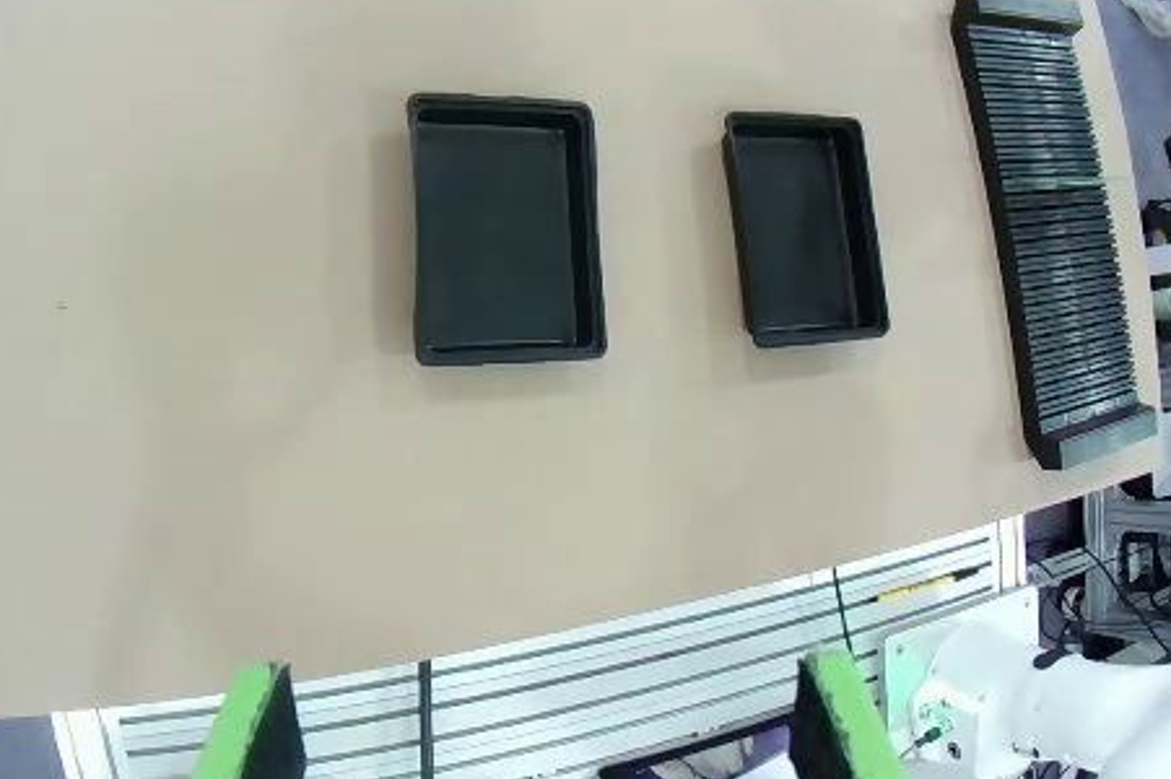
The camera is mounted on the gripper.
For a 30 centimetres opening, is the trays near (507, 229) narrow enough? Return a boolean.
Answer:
True
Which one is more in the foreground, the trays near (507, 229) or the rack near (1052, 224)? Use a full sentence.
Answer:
For the trays near (507, 229) versus the rack near (1052, 224), closer to the camera is the trays.
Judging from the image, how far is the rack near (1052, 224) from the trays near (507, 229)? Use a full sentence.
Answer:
The rack near (1052, 224) and the trays near (507, 229) sit about 57.1 centimetres from each other.
